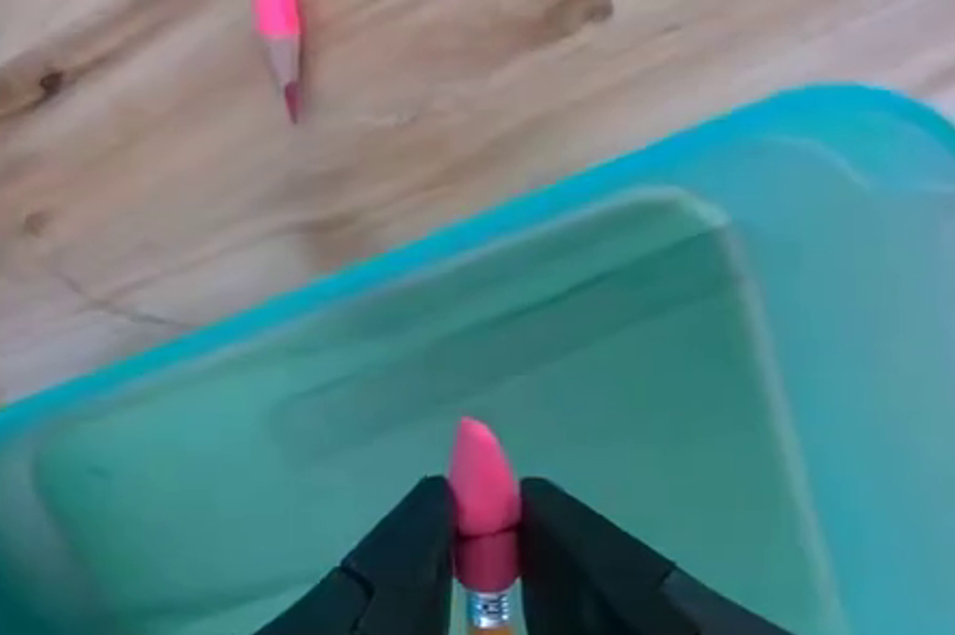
I'd like the real length of the pink eraser at column 481, row 479, please. Answer in inches. -> 0.6 in
Length of the straight line joining the pink eraser at column 481, row 479 and the pink pencil at column 286, row 46 (inches)? -> 3.8 in
Need the closer of the pink pencil at column 286, row 46 and the pink eraser at column 481, row 479 to the camera. -> the pink eraser
